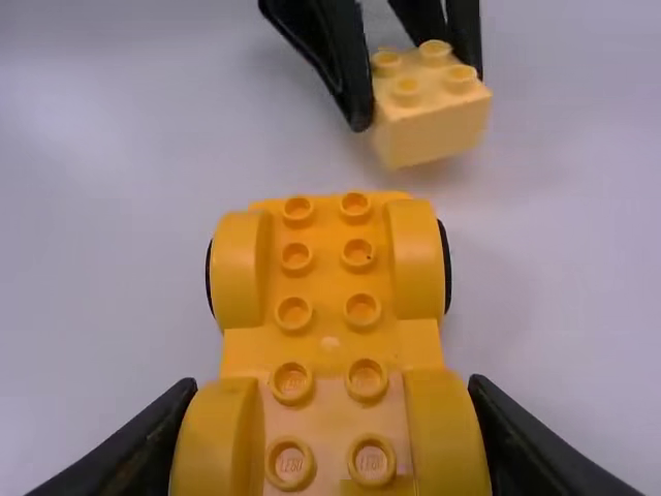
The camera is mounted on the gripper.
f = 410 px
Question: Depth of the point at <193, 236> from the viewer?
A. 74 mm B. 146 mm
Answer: B

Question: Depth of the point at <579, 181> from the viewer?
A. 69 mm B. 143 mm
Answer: B

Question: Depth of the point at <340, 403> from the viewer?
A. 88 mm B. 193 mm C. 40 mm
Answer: A

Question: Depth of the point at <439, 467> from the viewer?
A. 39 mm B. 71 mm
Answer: B

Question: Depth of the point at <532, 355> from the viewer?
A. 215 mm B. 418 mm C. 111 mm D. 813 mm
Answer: C

